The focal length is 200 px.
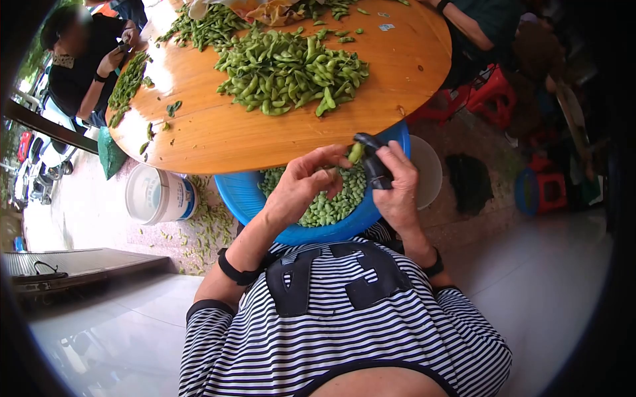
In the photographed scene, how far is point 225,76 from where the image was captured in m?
0.337

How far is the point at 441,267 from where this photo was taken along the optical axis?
299mm

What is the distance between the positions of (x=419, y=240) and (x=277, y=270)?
0.681 ft

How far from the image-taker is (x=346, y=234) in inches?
13.98

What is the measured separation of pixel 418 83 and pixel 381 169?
25.1cm

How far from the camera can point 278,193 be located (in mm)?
268

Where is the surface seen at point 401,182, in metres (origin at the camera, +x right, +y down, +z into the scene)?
(0.107, -0.020, 0.245)

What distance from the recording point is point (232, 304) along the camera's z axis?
28.7 cm

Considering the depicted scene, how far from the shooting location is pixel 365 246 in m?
0.303

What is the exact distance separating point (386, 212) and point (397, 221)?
21mm

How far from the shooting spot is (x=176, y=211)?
2.687ft

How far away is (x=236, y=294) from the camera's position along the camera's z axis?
0.943ft

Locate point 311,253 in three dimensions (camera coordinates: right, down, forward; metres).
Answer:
(-0.010, 0.083, 0.298)

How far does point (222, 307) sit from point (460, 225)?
132.6cm

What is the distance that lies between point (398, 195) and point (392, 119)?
0.165 m

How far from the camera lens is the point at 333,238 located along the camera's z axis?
351 millimetres

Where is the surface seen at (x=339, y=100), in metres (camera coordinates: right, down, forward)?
(0.038, -0.169, 0.324)

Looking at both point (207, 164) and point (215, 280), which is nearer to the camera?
point (215, 280)

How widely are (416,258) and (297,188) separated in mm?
214
